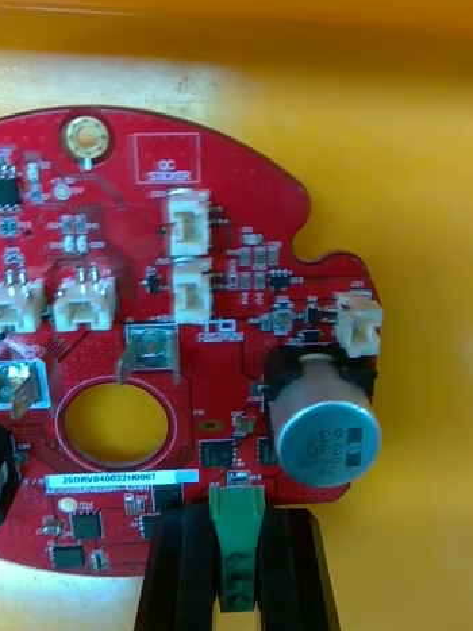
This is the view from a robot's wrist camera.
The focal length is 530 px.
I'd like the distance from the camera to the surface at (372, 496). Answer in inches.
Around 4.4 in.
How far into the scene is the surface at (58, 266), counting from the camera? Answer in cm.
Roughly 8.7 cm from the viewpoint.
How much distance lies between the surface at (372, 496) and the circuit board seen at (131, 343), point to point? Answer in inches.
roughly 2.3 in
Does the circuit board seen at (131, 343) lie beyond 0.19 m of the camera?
No
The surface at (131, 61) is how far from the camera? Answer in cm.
Looks like 8.6 cm.
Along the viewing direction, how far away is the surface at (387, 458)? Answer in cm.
About 10.9 cm.
